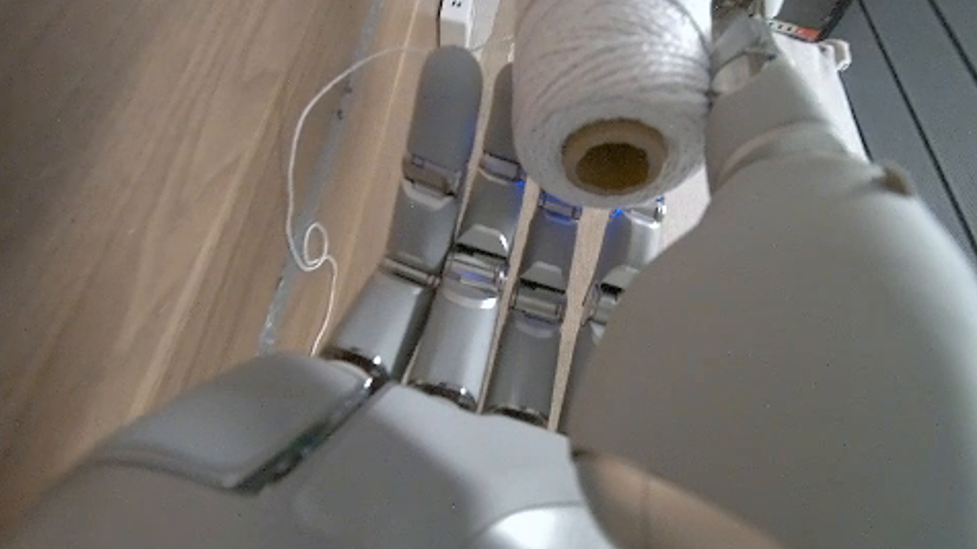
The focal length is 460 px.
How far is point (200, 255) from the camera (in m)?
0.20
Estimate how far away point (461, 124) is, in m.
0.11
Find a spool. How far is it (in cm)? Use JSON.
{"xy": [607, 35], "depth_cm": 9.4}
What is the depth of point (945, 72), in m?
1.31
